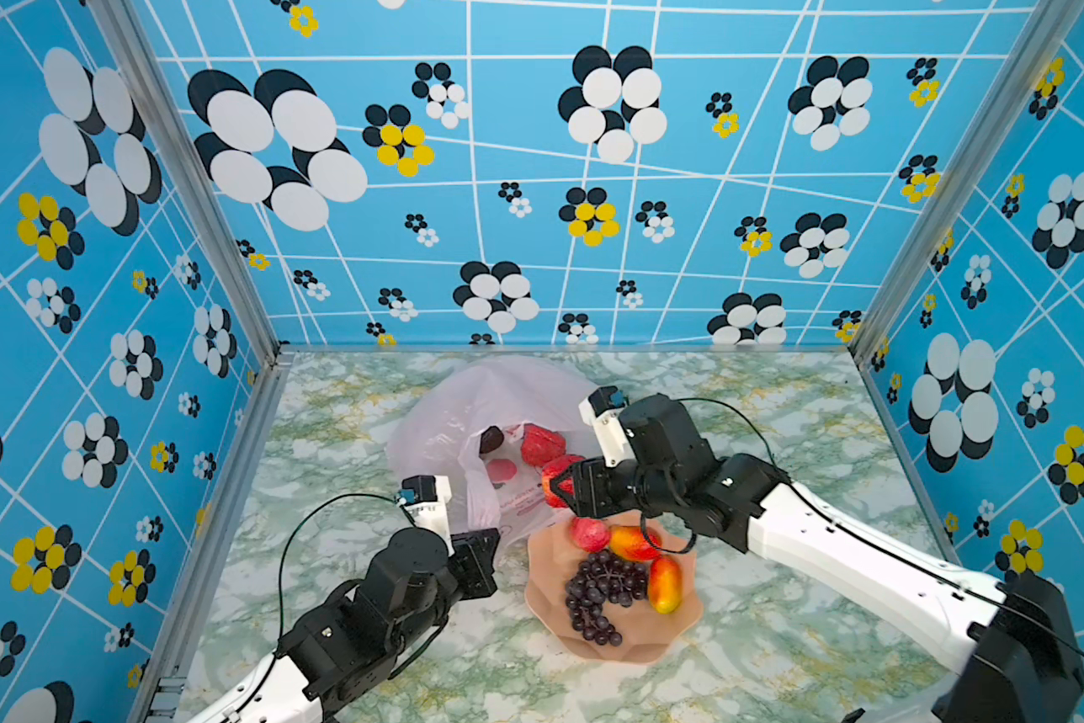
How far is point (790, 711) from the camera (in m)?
0.813
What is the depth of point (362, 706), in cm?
81.7
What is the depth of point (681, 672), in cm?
84.6
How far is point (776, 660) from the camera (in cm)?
85.5
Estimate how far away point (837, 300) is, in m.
1.177
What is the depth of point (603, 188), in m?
1.015
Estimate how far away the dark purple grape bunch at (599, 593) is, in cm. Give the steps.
Physical span: about 9.3 cm
Edges: (571, 579), (627, 607)
Span in pixels = sqrt((627 - 571)^2 + (607 - 579)^2) = 63 px
Focal length: about 620 px
Depth = focal length * physical span / span in pixels = 620 * 9.3 / 63 = 91.5 cm
